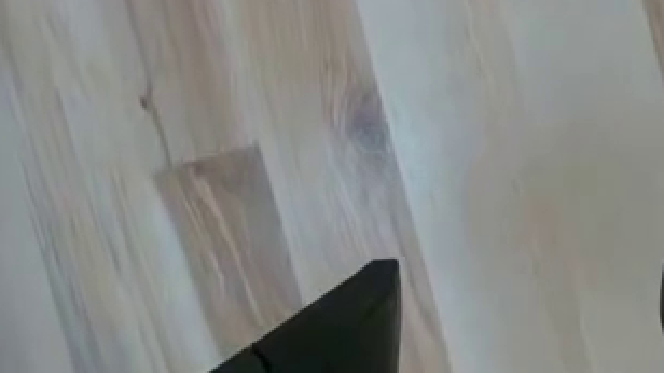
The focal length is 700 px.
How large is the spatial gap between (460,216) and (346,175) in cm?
4.0

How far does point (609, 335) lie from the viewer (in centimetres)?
20.9

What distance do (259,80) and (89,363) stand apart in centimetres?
11.6

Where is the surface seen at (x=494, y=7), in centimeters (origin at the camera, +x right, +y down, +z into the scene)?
(5.1, -5.6, 21.2)

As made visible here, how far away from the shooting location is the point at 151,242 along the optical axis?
253 millimetres

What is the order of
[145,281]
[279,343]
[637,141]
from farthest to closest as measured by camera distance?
1. [145,281]
2. [637,141]
3. [279,343]

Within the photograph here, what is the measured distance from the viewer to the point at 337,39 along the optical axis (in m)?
0.23

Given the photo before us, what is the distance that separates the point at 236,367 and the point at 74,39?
0.21m

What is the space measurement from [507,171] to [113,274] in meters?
0.14

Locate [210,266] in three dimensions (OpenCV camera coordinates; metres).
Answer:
(-0.039, 0.027, 0.247)

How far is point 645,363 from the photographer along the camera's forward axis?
0.21m

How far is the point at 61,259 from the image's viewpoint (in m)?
0.26

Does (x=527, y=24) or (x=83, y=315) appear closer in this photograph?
(x=527, y=24)

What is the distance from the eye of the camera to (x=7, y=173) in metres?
0.27

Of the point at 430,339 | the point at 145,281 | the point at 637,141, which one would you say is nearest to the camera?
the point at 637,141

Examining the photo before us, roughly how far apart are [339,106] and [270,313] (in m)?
0.07

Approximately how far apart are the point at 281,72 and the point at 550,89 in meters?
0.09

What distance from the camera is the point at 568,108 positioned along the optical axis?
8.16 inches

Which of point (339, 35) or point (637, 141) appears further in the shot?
point (339, 35)

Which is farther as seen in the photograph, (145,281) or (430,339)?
(145,281)

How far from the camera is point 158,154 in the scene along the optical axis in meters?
0.25

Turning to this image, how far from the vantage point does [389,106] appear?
0.736 feet

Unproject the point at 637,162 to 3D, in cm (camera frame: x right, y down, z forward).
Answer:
(9.4, -0.7, 20.2)
